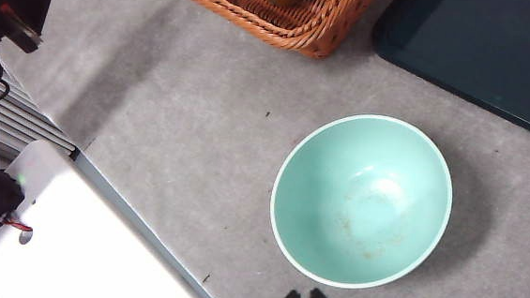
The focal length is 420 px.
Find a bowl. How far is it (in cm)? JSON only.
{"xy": [361, 198], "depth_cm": 33.4}
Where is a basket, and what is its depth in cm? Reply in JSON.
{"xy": [310, 27], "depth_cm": 32.9}
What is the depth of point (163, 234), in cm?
39.0
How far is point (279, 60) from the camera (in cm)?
41.0
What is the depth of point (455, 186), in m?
0.31
